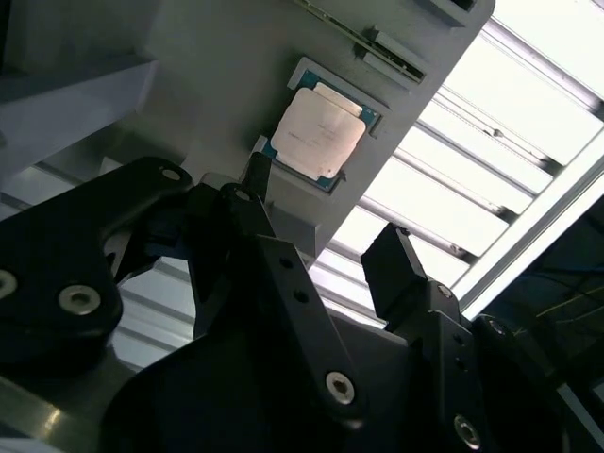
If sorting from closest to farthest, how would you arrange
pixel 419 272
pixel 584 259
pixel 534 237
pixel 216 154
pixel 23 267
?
pixel 23 267, pixel 419 272, pixel 216 154, pixel 534 237, pixel 584 259

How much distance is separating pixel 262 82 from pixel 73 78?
9.8 cm

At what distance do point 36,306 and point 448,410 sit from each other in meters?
0.071

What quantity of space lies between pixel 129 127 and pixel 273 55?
0.095 metres

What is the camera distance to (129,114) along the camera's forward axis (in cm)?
21.7

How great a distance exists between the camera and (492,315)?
1.328 m

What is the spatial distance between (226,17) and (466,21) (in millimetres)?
118

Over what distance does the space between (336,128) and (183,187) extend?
0.121m

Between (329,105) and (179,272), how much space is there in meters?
0.167

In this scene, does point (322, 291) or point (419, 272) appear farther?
point (322, 291)

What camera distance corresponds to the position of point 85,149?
0.748 feet

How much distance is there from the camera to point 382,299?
0.131 m

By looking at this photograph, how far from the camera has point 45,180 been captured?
9.65 inches

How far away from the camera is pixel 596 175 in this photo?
23.7 centimetres

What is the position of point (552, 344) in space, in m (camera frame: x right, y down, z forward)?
(0.891, 0.426, 1.305)

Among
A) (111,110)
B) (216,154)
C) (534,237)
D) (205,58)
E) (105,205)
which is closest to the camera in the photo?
(105,205)

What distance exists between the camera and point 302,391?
0.197ft

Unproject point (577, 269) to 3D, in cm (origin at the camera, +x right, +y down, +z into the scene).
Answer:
(91.4, 14.8, 122.1)

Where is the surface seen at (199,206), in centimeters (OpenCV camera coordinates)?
(-2.9, -0.5, 10.7)

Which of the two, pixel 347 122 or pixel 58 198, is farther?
pixel 347 122

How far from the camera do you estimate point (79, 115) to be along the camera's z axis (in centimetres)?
14.9

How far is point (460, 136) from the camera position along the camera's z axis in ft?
0.747

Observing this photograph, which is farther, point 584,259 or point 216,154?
point 584,259
